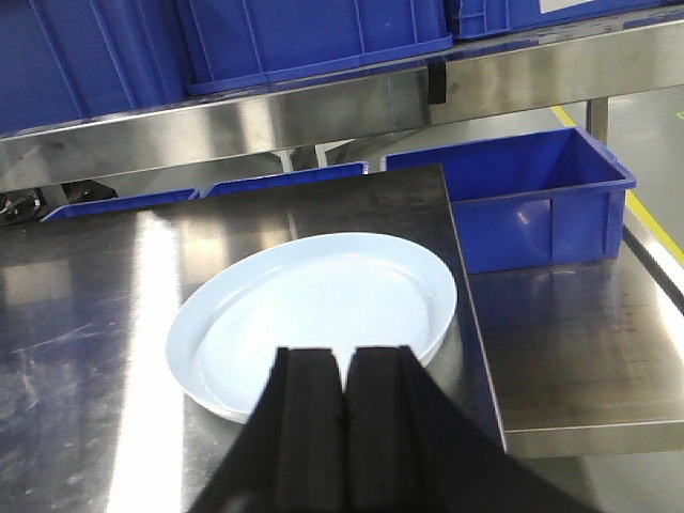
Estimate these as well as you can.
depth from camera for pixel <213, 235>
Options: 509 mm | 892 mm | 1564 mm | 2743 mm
509 mm
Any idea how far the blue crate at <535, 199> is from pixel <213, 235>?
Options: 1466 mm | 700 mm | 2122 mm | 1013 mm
700 mm
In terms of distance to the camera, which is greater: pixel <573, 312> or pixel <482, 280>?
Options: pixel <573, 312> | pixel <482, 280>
pixel <482, 280>
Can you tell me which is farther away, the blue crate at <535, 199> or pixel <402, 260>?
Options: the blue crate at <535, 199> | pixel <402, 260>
the blue crate at <535, 199>
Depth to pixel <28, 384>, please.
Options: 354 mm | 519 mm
354 mm
